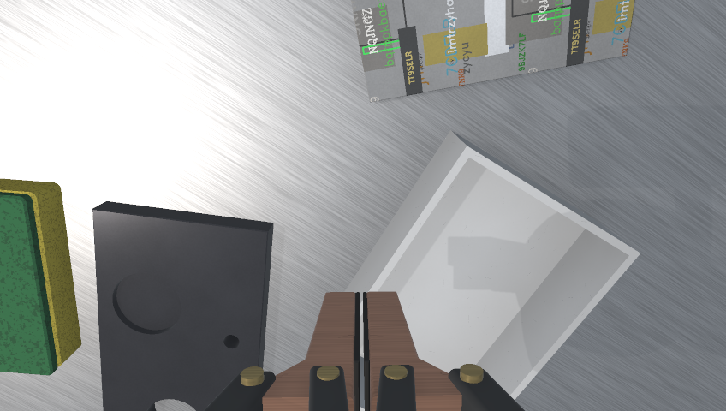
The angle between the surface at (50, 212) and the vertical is 0 degrees.
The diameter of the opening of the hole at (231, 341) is 0.009 metres.
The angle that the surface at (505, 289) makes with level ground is 0 degrees.
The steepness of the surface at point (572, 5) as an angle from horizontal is 18 degrees.
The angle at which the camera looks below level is 72 degrees.
